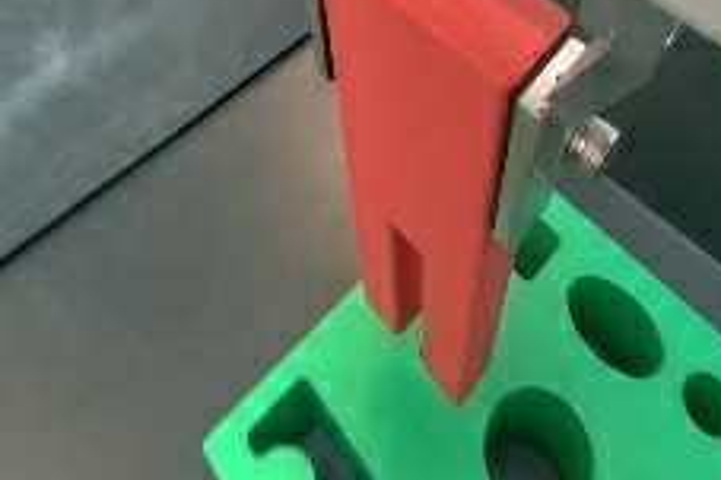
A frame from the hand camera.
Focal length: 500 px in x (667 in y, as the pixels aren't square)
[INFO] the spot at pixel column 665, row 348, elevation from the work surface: 0.05 metres
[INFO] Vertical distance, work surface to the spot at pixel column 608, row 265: 0.05 metres
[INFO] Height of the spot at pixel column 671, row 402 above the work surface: 0.05 metres
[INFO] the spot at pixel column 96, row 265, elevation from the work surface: 0.00 metres
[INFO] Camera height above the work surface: 0.29 metres
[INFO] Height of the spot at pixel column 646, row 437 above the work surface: 0.05 metres
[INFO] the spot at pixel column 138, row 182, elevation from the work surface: 0.00 metres
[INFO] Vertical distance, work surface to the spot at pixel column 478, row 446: 0.05 metres
